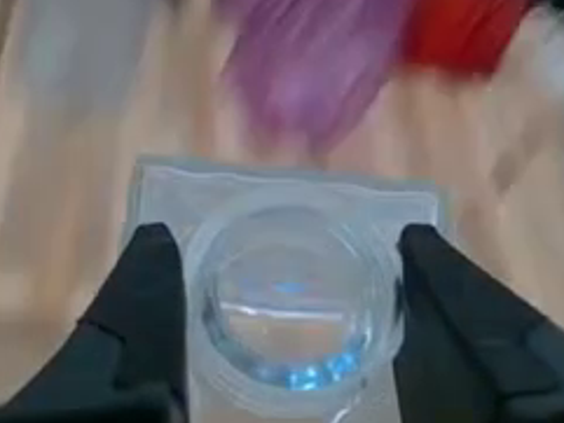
Seen from the camera, point [553, 71] lies further off than point [415, 330] by about 34.3 centimeters.
Checking point [92, 150] against point [443, 22], the farther from the camera turns out to be point [443, 22].
Of the pair point [373, 309] and point [73, 258], the one farther out is point [73, 258].
The Euclidean distance from point [443, 22] to point [92, 150] measures 19.0 centimeters.
The distance between the lens and point [448, 120] is 38.2 centimeters.
